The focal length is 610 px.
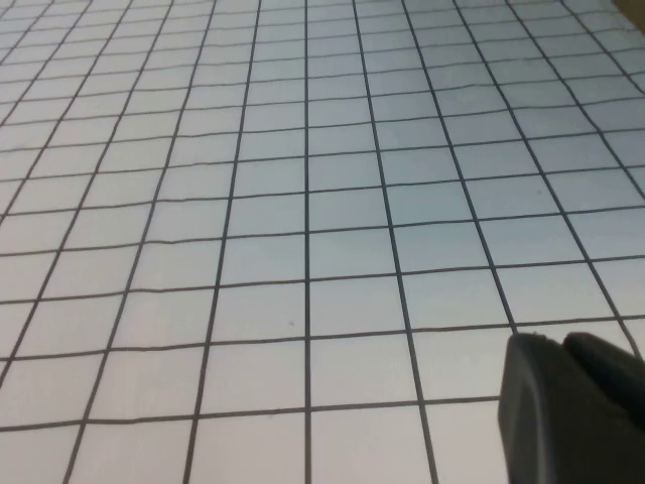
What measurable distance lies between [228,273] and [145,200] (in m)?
0.086

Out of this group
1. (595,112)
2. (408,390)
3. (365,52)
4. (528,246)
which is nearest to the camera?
(408,390)

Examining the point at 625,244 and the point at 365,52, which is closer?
the point at 625,244

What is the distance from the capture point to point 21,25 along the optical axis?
58.4cm

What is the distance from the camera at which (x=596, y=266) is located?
286 millimetres

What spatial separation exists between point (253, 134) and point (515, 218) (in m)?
0.177

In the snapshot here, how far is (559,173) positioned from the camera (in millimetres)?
341

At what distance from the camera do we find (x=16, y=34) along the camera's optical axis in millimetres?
566

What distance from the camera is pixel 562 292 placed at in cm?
27.5

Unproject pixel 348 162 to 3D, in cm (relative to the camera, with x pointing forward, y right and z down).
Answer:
(36.8, 1.9, -5.3)

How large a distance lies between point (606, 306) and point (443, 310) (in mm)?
69

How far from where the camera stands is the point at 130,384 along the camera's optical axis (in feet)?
0.837

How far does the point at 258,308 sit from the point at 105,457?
0.293 ft

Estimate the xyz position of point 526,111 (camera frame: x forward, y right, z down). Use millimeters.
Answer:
(394, 135, -89)

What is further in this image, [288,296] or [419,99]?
[419,99]

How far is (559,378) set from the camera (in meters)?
0.096

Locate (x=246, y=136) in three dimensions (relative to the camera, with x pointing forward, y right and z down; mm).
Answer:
(399, -46, -74)

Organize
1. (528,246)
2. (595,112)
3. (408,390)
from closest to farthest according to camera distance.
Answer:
(408,390)
(528,246)
(595,112)

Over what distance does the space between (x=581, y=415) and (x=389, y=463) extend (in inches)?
5.71

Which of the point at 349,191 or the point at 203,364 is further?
the point at 349,191

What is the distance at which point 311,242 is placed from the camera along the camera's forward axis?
1.033 feet

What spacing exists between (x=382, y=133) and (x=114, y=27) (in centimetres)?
31.1

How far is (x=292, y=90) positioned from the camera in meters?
0.444
